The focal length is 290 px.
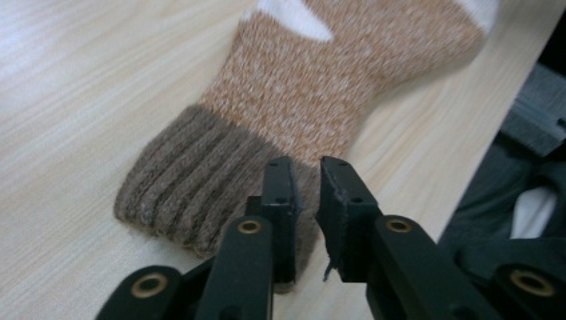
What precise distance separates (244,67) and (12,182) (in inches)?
5.58

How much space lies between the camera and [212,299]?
0.051 meters

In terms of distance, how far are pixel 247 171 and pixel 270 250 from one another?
3.77 inches

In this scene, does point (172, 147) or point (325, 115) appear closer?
point (172, 147)

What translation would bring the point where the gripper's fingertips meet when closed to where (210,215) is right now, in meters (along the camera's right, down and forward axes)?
(-0.043, 0.018, 0.018)

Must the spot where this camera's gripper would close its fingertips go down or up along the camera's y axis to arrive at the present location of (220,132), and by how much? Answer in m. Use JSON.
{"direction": "up", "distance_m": 0.023}

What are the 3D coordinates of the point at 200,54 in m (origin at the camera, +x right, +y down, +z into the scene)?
(-0.059, -0.076, 0.206)

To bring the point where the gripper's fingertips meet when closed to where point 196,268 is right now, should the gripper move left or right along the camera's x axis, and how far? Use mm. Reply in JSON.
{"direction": "left", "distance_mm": 30}

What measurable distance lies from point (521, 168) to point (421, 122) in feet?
0.658

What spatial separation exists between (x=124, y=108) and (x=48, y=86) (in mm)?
48

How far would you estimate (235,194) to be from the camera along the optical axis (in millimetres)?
145

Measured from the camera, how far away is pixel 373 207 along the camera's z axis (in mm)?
77

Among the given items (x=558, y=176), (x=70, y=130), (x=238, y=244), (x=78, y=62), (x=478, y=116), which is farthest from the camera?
(x=558, y=176)

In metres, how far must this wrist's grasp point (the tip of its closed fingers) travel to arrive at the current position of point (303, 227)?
0.041

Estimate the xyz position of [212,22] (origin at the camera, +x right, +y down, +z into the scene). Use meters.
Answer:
(-0.054, -0.106, 0.221)

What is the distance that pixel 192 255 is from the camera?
14.0 cm

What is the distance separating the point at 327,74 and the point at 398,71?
0.055 metres

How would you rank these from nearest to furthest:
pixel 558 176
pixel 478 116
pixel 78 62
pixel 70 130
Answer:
pixel 70 130, pixel 78 62, pixel 478 116, pixel 558 176

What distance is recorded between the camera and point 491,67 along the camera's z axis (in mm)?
249

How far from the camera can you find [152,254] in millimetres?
144

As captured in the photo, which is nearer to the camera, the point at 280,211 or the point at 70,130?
the point at 280,211

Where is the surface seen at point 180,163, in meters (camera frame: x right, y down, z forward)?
(-0.052, 0.002, 0.147)

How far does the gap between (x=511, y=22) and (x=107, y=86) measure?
36.1 centimetres

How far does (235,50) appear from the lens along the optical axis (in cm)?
19.7

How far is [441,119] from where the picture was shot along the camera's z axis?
213mm

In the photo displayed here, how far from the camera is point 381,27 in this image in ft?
0.714

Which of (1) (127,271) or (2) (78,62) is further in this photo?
(2) (78,62)
